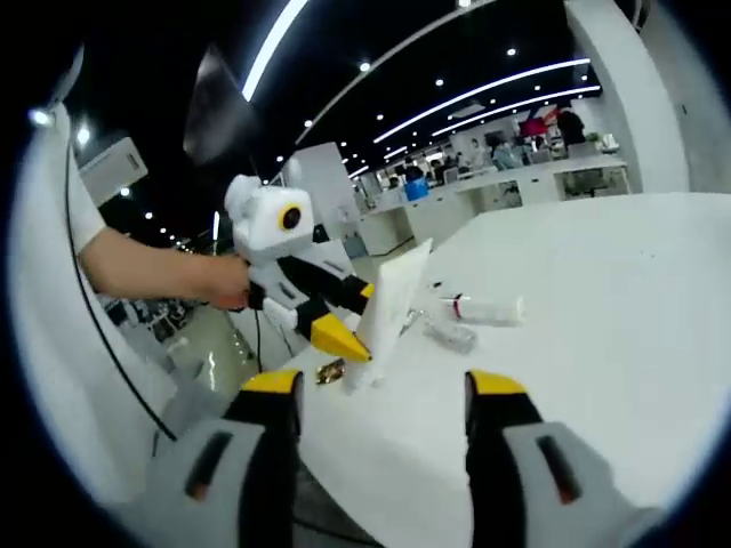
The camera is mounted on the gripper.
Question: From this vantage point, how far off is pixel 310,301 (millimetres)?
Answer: Approx. 190 mm

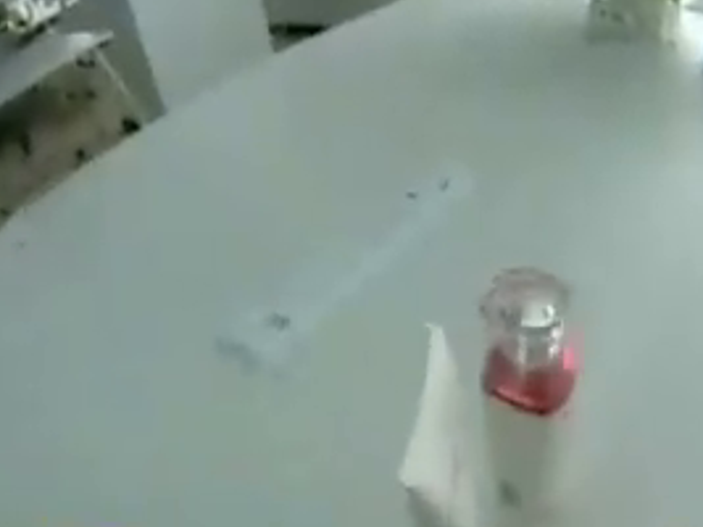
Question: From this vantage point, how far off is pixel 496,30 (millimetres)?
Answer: Approx. 926 mm

